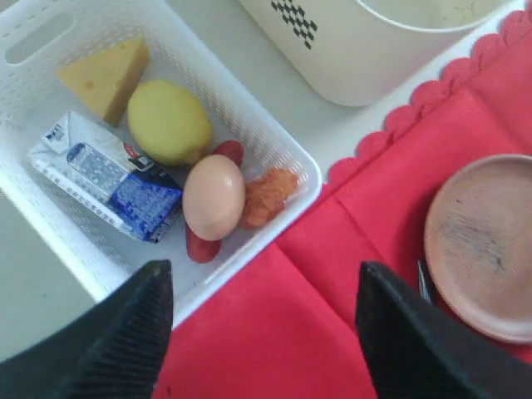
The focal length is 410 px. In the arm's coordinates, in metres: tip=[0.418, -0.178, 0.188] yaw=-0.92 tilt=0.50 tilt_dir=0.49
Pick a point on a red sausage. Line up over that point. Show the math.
Red sausage: at (202, 251)
Where the gripper would land: (249, 262)
Offset right in the image ≈ -0.031 m
Offset up in the image ≈ 0.004 m
Image right, in the arm's axes = (cos(yaw), sin(yaw)) = (cos(-0.92), sin(-0.92)) = (0.606, -0.796)
Image up, in the arm's axes = (-sin(yaw), cos(yaw)) = (0.796, 0.606)
Move = offset right * image right + offset up * image up = -0.031 * (0.606, -0.796) + 0.004 * (0.796, 0.606) = (-0.016, 0.027) m
Goal = tip + move = (0.418, -0.178) + (-0.016, 0.027) = (0.402, -0.151) m
Length of the move = sqrt((-0.016)^2 + 0.027^2) = 0.031 m
Lined up before the move (within 0.02 m)? 0.031 >= 0.02, so no
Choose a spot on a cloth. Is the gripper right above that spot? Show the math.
Cloth: at (274, 336)
Where the gripper would land: (249, 262)
Offset right in the image ≈ 0.024 m
Offset up in the image ≈ -0.058 m
Image right, in the arm's axes = (cos(yaw), sin(yaw)) = (cos(-0.92), sin(-0.92)) = (0.606, -0.796)
Image up, in the arm's axes = (-sin(yaw), cos(yaw)) = (0.796, 0.606)
Move = offset right * image right + offset up * image up = 0.024 * (0.606, -0.796) + (-0.058) * (0.796, 0.606) = (-0.032, -0.054) m
Goal = tip + move = (0.418, -0.178) + (-0.032, -0.054) = (0.386, -0.232) m
Length of the move = sqrt((-0.032)^2 + (-0.054)^2) = 0.063 m
Lined up (within 0.02 m)? 0.063 >= 0.02, so no
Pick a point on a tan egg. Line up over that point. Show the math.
Tan egg: at (214, 187)
Where the gripper would land: (249, 262)
Offset right in the image ≈ -0.021 m
Offset up in the image ≈ 0.046 m
Image right, in the arm's axes = (cos(yaw), sin(yaw)) = (cos(-0.92), sin(-0.92)) = (0.606, -0.796)
Image up, in the arm's axes = (-sin(yaw), cos(yaw)) = (0.796, 0.606)
Move = offset right * image right + offset up * image up = -0.021 * (0.606, -0.796) + 0.046 * (0.796, 0.606) = (0.024, 0.045) m
Goal = tip + move = (0.418, -0.178) + (0.024, 0.045) = (0.442, -0.133) m
Length of the move = sqrt(0.024^2 + 0.045^2) = 0.051 m
Lined up before the move (within 0.02 m)? 0.051 >= 0.02, so no
